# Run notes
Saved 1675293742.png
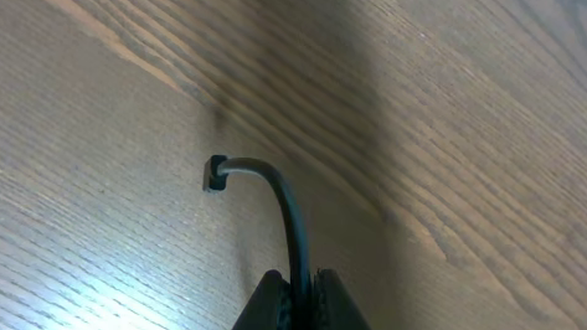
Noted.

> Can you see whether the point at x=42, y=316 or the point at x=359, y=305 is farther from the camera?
The point at x=359, y=305 is further.
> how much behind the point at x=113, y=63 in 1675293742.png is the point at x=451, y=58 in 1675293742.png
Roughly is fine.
The gap is 63 mm.
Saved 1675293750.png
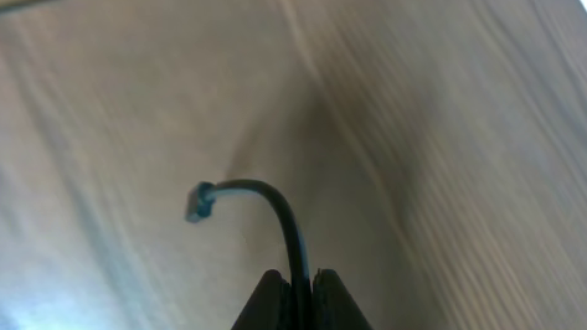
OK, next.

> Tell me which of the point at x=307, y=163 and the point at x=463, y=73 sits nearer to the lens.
The point at x=307, y=163, it seems.
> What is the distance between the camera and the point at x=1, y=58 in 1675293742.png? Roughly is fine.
About 223 mm.
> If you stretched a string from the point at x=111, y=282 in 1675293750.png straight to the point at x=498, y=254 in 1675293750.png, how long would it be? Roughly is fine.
I get 299 mm.
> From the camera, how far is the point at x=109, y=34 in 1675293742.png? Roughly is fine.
239 mm, roughly.
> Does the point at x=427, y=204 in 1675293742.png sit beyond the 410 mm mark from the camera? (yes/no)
no
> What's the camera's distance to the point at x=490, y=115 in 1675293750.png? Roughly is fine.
368 mm or so.
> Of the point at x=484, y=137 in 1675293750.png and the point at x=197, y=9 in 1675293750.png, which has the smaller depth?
That's the point at x=197, y=9 in 1675293750.png.
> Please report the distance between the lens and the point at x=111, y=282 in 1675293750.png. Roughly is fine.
Around 251 mm.
